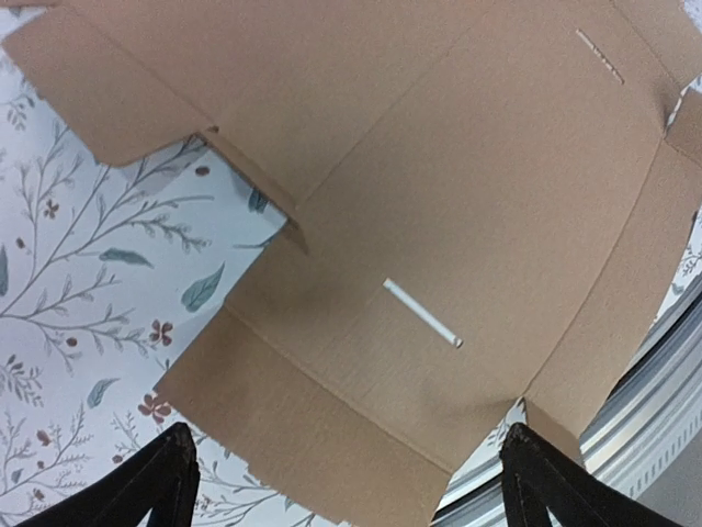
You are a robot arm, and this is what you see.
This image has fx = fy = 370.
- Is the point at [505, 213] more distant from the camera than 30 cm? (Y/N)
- N
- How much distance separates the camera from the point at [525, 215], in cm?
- approx. 21.2 cm
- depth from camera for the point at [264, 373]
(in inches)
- approx. 7.1 in
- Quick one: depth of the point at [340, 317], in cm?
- approx. 19.7 cm
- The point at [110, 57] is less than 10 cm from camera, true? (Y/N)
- N
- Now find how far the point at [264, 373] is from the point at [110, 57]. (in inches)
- approx. 8.3 in
